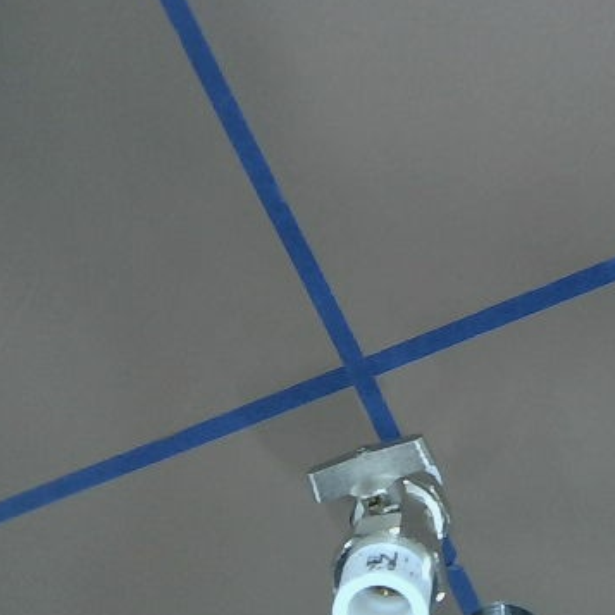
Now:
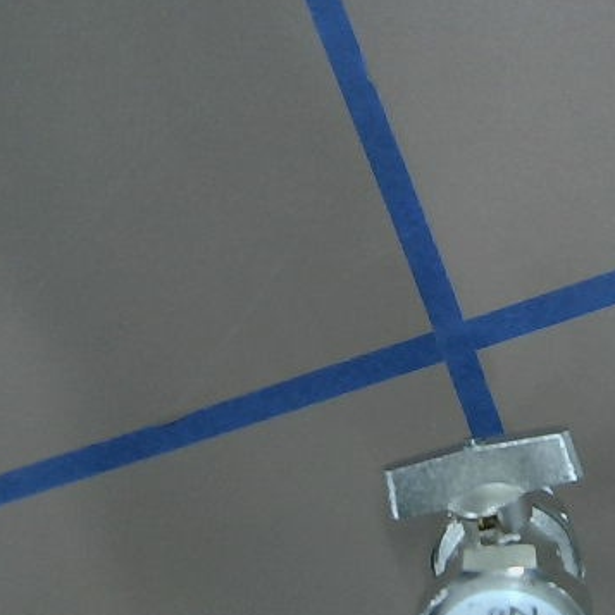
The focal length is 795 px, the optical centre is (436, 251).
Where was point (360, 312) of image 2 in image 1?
[293, 356]
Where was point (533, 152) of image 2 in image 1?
[400, 243]
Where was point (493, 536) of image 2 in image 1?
[378, 509]
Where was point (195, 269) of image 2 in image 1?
[177, 334]
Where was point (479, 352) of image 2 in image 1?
[377, 378]
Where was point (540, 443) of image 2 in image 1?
[405, 447]
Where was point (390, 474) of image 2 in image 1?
[312, 475]
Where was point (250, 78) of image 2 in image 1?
[201, 203]
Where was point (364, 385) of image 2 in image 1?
[300, 404]
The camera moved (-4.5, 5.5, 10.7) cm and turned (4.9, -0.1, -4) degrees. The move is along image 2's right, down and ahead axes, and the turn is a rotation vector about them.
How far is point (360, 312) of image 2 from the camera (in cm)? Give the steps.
Match in image 1: (293, 356)
Lens distortion: small
With the camera's turn undone = (293, 356) rotated by (-4.9, 0.1, 4) degrees = (283, 416)
Disparity in y = 416 - 312 = 104 px
Pixels from centre = 416 - 251 = 165 px
Depth = (focal length * move down - pixels from centre * move ahead) / disparity = (795 * 5.5 - 165 * 10.7) / 104 = (4372.5 - 1765.5) / 104 = 2607 / 104 = 25.1 cm
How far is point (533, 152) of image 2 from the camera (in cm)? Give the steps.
Match in image 1: (400, 243)
Lens distortion: small
With the camera's turn undone = (400, 243) rotated by (-4.9, 0.1, 4) degrees = (400, 309)
Disparity in y = 309 - 152 = 157 px
Pixels from centre = 309 - 251 = 58 px
Depth = (focal length * move down - pixels from centre * move ahead) / disparity = (795 * 5.5 - 58 * 10.7) / 157 = (4372.5 - 620.6) / 157 = 3751.9 / 157 = 23.9 cm
